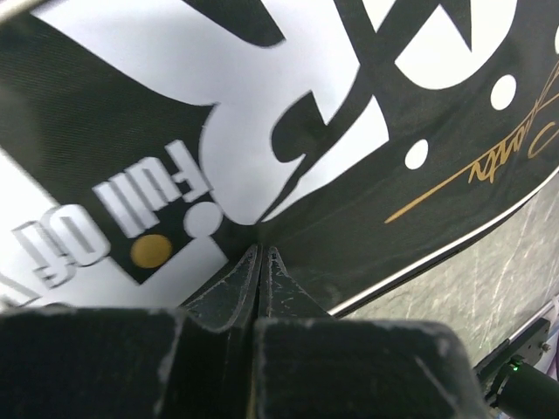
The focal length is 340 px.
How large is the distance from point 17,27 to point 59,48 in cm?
1.0

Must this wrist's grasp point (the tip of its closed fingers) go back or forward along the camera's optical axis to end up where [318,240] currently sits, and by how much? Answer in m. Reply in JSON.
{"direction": "forward", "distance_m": 0.033}

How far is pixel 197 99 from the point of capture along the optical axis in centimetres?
12.1

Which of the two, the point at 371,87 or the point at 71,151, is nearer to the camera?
the point at 71,151

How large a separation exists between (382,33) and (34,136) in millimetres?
135

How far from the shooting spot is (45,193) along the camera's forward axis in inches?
4.39

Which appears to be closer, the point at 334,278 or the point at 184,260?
the point at 184,260

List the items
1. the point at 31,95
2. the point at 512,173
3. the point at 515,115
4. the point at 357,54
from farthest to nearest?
the point at 512,173 > the point at 515,115 > the point at 357,54 > the point at 31,95

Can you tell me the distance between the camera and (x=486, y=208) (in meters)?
0.26

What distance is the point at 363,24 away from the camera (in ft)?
0.45

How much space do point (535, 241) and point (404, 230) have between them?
0.24 meters

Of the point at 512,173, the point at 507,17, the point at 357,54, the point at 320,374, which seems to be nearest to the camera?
the point at 320,374

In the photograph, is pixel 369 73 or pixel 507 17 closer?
pixel 369 73

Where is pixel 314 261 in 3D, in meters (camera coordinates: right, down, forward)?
(0.020, 0.027, 0.186)

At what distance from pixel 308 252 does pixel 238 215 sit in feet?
0.16

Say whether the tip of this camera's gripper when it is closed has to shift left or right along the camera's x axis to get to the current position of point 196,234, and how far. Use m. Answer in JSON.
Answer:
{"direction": "left", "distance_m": 0.029}

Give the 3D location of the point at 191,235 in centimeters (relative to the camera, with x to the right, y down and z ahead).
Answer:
(-3.6, 1.0, 14.4)

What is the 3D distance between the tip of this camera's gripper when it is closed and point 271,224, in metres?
0.02

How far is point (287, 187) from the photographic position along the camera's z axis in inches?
6.24

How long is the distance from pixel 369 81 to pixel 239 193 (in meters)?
0.08

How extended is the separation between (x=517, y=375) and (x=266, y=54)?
443 mm

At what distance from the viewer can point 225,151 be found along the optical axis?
0.14m

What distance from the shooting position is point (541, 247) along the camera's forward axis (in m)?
0.37

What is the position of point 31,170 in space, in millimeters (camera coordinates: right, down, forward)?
(-78, -13, 106)

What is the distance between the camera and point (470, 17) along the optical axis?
6.32 inches

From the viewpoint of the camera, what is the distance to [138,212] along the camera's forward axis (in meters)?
0.13

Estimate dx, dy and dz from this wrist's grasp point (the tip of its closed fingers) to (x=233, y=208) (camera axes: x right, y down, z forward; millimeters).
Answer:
(-13, -19, 0)
